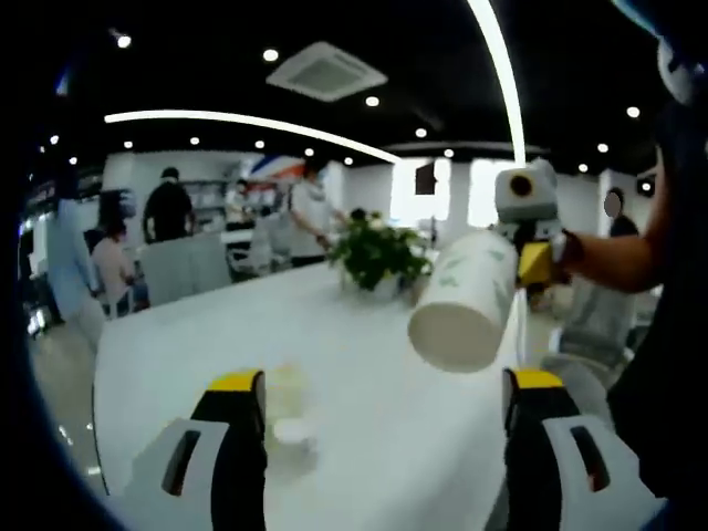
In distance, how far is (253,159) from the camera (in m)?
4.446

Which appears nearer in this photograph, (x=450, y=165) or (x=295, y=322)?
(x=295, y=322)

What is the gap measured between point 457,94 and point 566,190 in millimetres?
3140

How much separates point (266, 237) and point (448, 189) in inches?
178.95

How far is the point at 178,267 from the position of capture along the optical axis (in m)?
0.791

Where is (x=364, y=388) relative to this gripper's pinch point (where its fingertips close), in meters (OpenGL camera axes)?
(-0.021, -0.193, -0.325)

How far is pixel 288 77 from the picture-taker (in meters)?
1.632

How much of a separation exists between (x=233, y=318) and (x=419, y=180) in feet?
7.146

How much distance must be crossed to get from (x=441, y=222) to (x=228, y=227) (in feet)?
15.542

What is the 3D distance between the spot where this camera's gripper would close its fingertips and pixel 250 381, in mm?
66

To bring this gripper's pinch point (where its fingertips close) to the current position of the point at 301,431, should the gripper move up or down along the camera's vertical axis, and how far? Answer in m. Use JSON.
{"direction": "down", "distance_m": 0.162}

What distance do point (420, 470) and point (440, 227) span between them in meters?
5.673

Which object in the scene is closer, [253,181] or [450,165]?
[253,181]

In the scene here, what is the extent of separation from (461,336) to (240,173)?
220.10 inches

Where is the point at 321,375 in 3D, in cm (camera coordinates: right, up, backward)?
(-12.2, -23.1, -48.2)

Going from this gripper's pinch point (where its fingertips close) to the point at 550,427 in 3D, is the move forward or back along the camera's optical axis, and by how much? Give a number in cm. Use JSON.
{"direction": "back", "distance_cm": 7.7}

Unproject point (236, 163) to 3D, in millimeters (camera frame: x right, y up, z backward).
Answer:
(-3066, 2386, -4107)

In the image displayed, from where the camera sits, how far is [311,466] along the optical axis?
0.257m

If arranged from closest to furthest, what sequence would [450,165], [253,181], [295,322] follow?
[295,322] < [253,181] < [450,165]

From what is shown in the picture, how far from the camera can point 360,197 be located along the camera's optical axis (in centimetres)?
641.8

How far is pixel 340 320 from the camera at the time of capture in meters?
0.745

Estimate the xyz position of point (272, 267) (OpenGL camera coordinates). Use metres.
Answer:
(-0.978, 0.045, -2.087)

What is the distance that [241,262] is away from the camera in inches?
91.47

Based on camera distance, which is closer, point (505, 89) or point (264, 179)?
point (505, 89)

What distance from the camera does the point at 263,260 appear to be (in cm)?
220.7

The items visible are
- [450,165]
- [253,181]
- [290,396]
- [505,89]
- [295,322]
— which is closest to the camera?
[290,396]

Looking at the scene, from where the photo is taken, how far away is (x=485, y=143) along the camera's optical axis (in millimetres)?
3886
